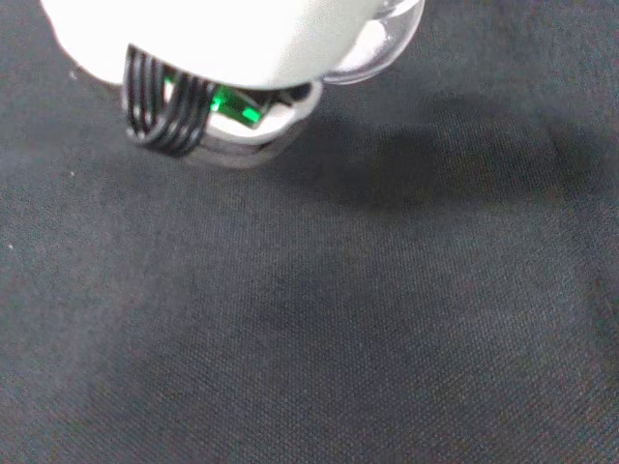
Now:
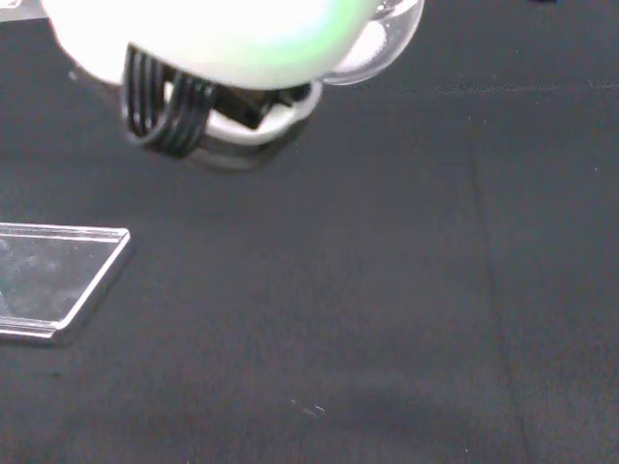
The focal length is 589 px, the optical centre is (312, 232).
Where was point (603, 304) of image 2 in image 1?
out of view
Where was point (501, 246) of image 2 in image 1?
out of view
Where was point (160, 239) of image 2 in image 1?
out of view
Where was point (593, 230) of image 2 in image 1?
out of view
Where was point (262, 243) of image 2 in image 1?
out of view
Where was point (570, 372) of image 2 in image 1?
out of view
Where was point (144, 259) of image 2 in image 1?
out of view
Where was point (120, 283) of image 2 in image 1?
out of view
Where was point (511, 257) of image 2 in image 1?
out of view
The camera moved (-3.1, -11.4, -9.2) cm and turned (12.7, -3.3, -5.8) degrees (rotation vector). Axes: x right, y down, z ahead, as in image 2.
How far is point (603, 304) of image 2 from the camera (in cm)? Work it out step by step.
Same point in image 1: out of view, so can't triangulate
Depth by eye ≈ 33.7 cm
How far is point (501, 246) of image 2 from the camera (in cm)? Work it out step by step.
Same point in image 1: out of view, so can't triangulate
Depth by eye ≈ 38.4 cm
